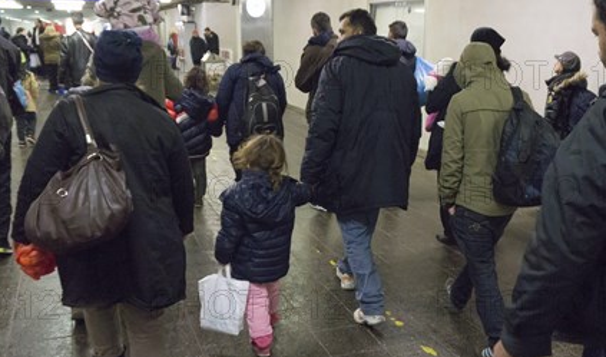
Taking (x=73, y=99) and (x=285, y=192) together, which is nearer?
(x=73, y=99)

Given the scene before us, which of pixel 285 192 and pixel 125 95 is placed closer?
pixel 125 95

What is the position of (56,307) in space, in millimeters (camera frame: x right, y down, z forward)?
(-1472, 770, 3444)

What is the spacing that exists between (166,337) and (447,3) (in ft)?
20.9

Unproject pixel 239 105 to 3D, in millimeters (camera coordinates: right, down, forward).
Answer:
(-467, -539, 4334)

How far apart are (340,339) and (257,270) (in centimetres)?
71

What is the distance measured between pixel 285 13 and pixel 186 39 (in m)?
8.64

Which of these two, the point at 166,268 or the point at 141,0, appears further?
the point at 141,0

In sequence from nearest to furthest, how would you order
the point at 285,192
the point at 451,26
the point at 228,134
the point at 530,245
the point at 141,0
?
the point at 530,245
the point at 285,192
the point at 141,0
the point at 228,134
the point at 451,26

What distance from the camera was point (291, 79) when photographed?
13.4m

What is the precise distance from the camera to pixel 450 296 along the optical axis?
139 inches

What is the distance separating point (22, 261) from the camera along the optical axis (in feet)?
7.26

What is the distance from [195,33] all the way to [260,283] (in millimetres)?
13010

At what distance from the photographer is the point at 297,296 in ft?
12.2

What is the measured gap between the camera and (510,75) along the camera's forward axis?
6814 mm

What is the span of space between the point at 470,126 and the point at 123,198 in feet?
5.49

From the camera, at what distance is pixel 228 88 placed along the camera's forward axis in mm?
4348

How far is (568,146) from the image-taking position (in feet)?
4.59

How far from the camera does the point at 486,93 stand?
111 inches

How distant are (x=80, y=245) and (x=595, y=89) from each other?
5.35m

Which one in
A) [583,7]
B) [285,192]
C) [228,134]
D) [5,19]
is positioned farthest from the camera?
[5,19]

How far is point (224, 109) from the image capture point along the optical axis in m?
4.45

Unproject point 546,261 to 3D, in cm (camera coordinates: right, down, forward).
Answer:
(57, 19, 138)
